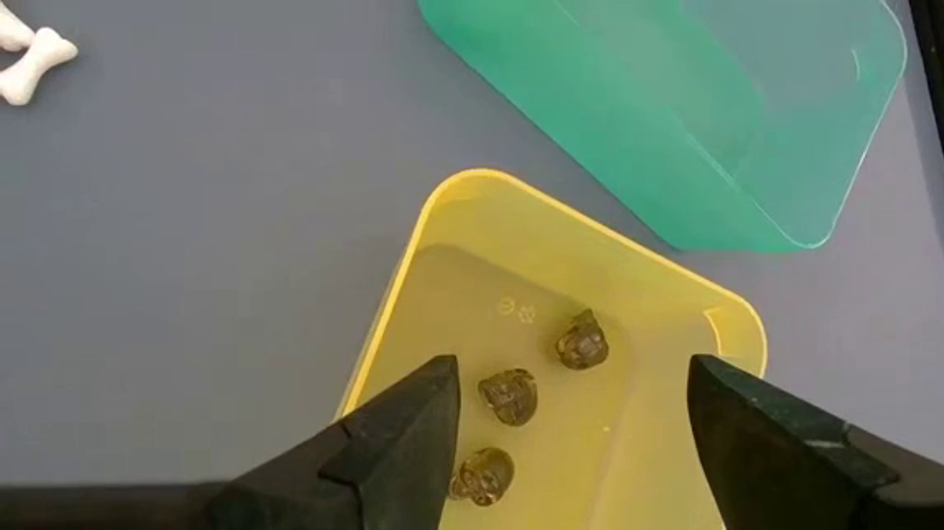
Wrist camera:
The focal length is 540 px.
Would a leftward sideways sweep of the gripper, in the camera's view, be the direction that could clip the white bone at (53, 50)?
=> yes
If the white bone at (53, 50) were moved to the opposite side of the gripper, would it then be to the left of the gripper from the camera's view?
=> no
